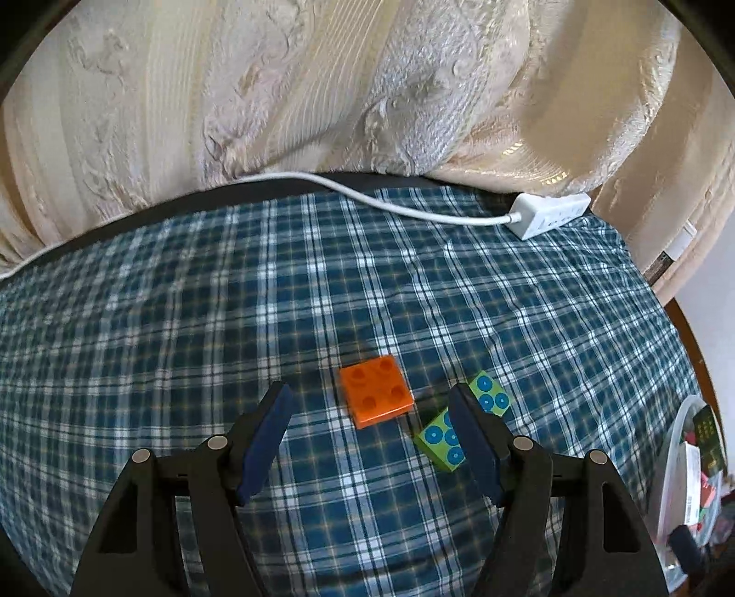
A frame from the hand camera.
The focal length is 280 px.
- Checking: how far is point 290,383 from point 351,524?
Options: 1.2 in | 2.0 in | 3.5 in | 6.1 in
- 3.5 in
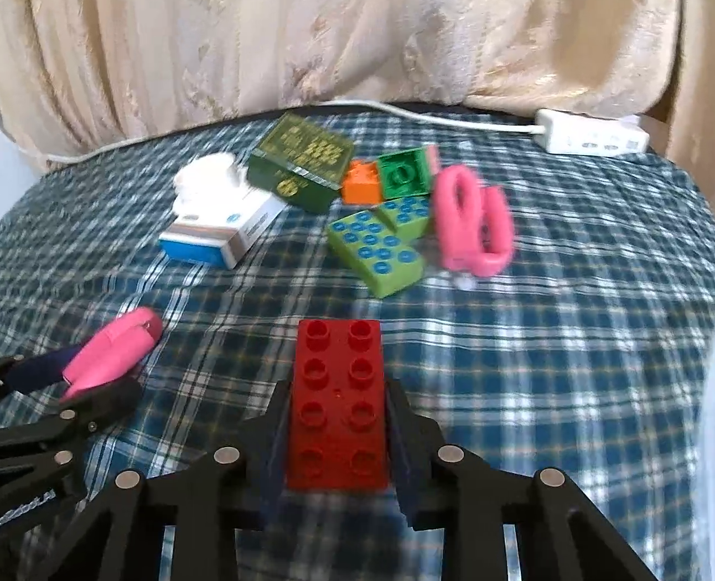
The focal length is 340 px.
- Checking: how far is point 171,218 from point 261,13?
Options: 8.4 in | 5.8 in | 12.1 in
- 12.1 in
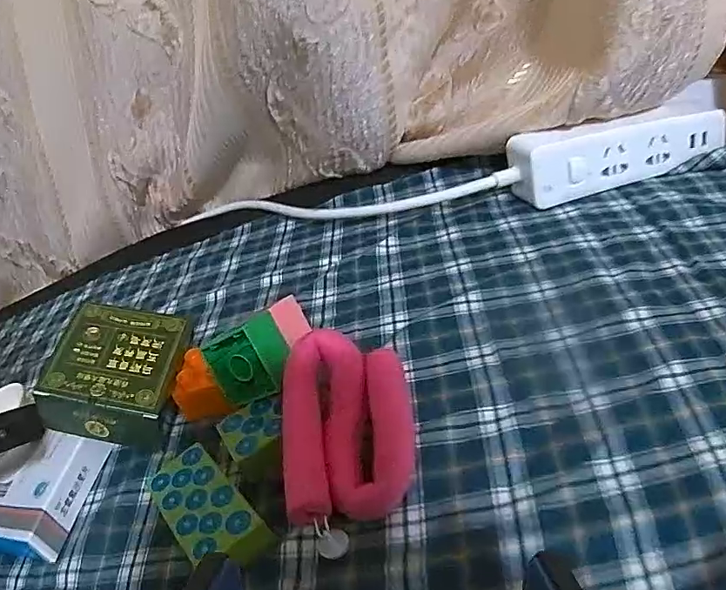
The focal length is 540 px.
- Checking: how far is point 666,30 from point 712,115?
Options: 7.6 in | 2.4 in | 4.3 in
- 4.3 in
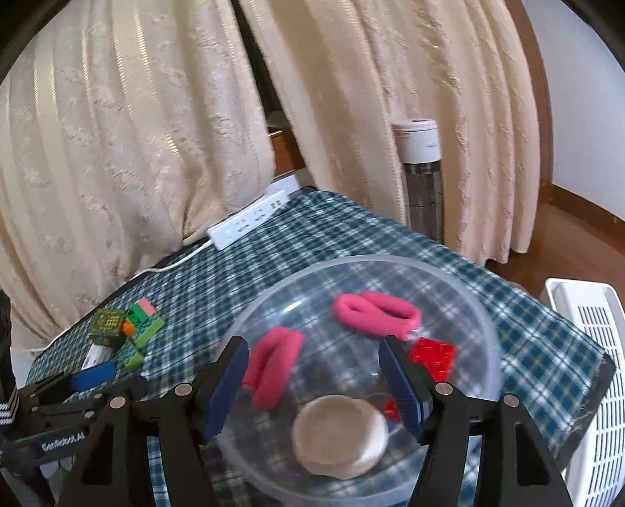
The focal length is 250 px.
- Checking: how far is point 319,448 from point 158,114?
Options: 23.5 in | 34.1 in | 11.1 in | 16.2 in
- 23.5 in
